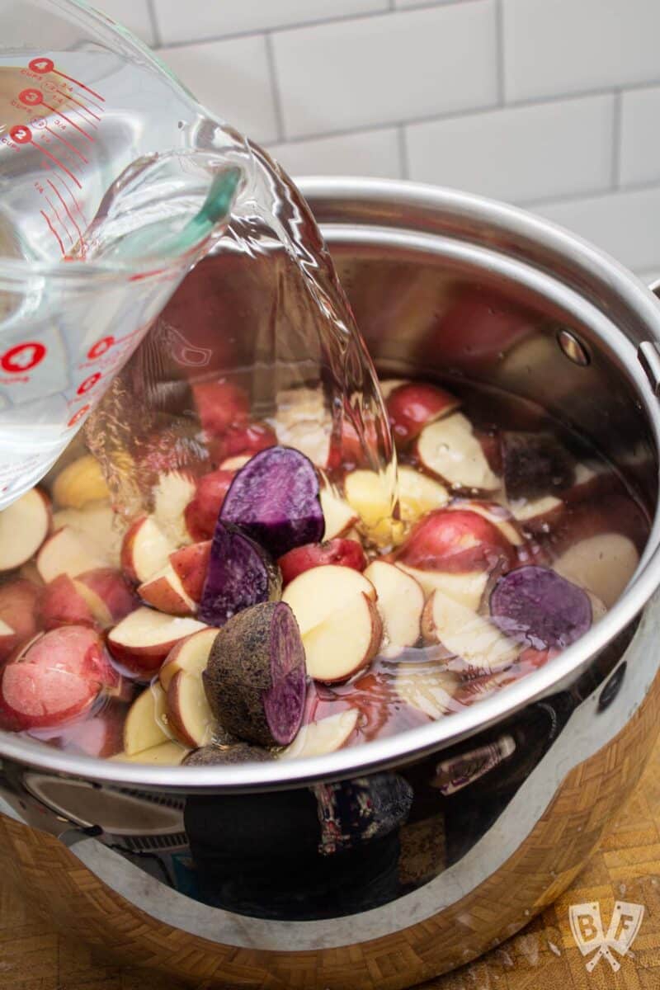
Which is nearer to the camera, would you say: the purple potato half at 258,675 or the halved red potato at 456,543?
=> purple potato half
From the camera, how far is the spot at pixel 379,124, in mm? A rough figure will do.
=> 764
How far apart are the purple potato half at 258,675 and the halved red potato at 456,543 in real space, point to point, in mm? A rough figure will do.
=> 128
